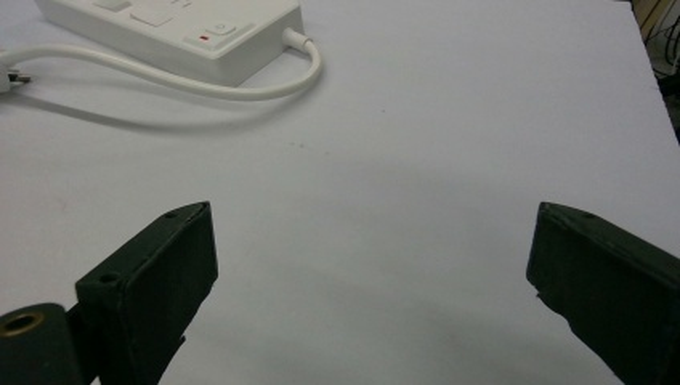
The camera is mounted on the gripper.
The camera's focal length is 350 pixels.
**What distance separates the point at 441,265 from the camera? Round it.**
approximately 14 centimetres

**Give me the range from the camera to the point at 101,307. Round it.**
approximately 6 centimetres

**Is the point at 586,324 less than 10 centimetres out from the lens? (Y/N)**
Y

